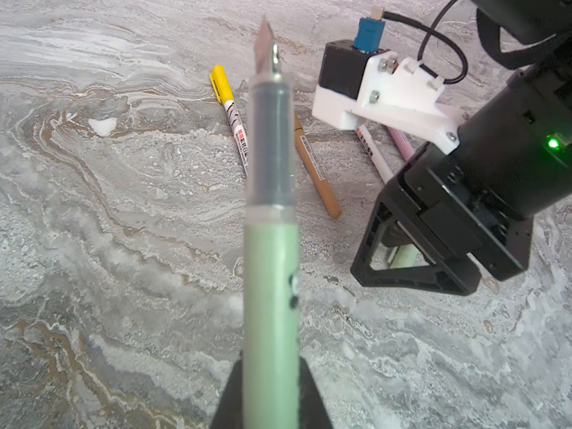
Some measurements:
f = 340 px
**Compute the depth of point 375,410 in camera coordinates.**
236 millimeters

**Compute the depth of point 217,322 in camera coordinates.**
233 millimeters

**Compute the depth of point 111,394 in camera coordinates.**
203 millimeters

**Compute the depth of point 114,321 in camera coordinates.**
218 millimeters

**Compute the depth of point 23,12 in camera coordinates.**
296 millimeters

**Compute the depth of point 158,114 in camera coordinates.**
286 millimeters

